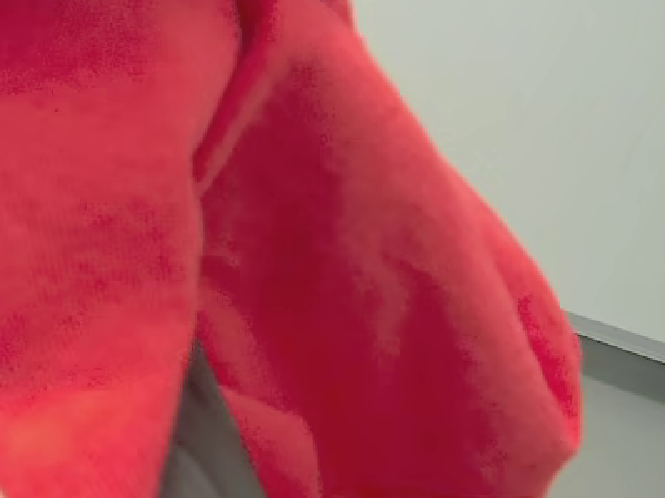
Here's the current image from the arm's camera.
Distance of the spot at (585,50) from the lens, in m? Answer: 0.721
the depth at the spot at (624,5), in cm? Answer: 69.2
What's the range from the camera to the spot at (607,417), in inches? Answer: 33.1
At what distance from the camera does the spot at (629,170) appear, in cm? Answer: 75.3
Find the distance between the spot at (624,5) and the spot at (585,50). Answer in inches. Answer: 1.7
